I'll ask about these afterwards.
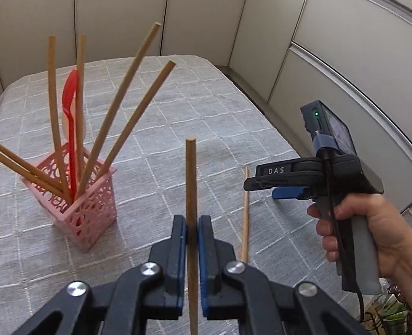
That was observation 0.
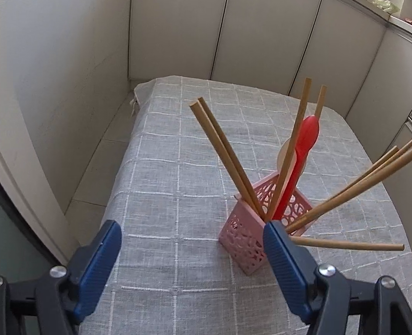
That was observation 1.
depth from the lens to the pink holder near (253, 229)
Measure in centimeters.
24.2 centimeters

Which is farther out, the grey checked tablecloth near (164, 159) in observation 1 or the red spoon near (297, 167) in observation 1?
The grey checked tablecloth

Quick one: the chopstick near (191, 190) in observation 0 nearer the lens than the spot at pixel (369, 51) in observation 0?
Yes

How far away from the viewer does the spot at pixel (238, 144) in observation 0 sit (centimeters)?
45.5 centimeters

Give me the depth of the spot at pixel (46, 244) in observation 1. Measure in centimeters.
30.2 centimeters

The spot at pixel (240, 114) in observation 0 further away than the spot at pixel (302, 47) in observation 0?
No

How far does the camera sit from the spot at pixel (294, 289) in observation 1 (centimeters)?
7.0 centimeters

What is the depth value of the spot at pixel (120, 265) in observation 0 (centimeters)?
26.0 centimeters

